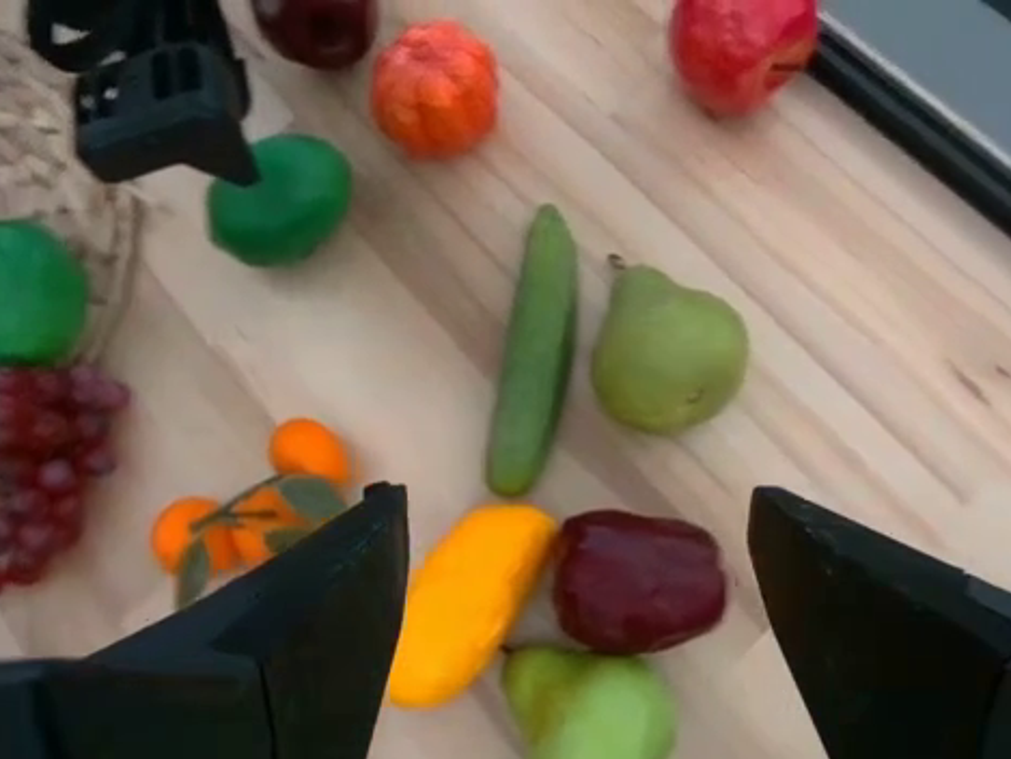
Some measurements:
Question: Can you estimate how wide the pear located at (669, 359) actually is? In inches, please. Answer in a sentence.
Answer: It's about 2.9 inches across.

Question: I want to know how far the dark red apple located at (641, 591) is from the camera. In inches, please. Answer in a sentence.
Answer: That's 12.4 inches.

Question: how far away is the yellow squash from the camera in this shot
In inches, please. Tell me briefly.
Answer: Roughly 13.1 inches.

